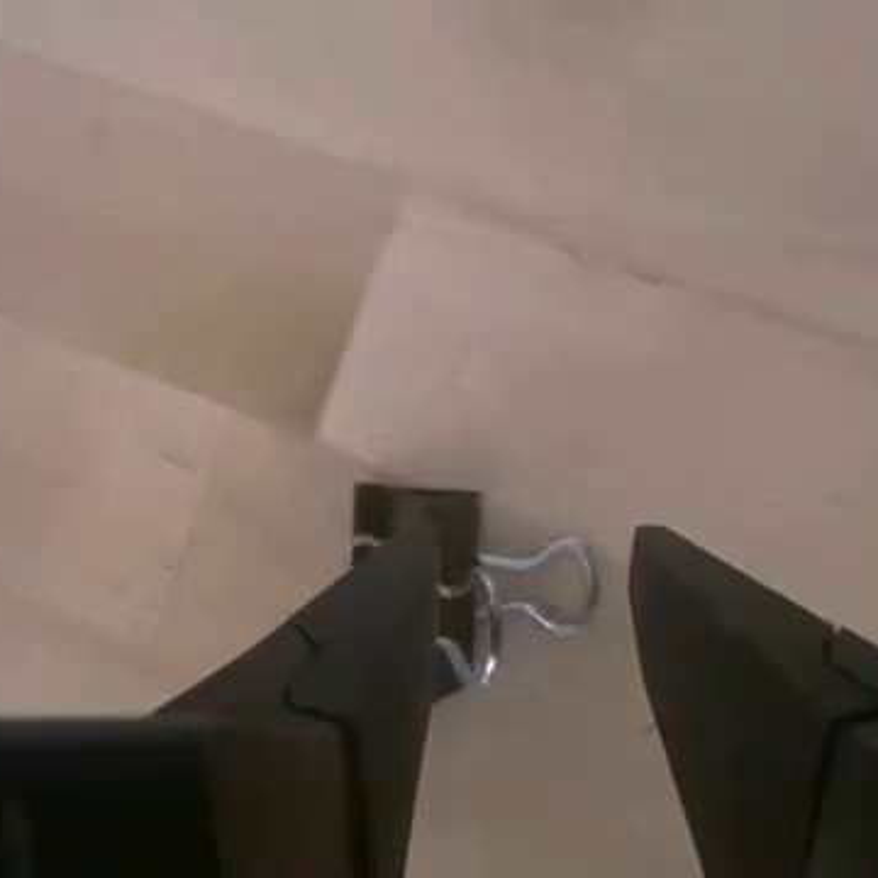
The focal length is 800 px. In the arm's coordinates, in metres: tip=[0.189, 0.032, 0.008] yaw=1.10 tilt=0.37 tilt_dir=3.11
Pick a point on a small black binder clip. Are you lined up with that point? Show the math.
Small black binder clip: at (469, 567)
Spot straight below the gripper: (556, 546)
Error right in the picture ≈ -0.014 m
Error up in the picture ≈ -0.003 m
Picture right, in the arm's axes = (cos(yaw), sin(yaw)) = (cos(1.10), sin(1.10)) = (0.454, 0.891)
Picture up, in the arm's axes = (-sin(yaw), cos(yaw)) = (-0.891, 0.454)
Move = error right × picture right + error up × picture up = -0.014 × (0.454, 0.891) + (-0.003) × (-0.891, 0.454) = (-0.004, -0.014) m
Target = tip + move = (0.189, 0.032) + (-0.004, -0.014) = (0.185, 0.018) m
Distance to move = √((-0.004)² + (-0.014)²) = 0.015 m
Lined up (within 0.02 m)? 0.015 < 0.02, so yes
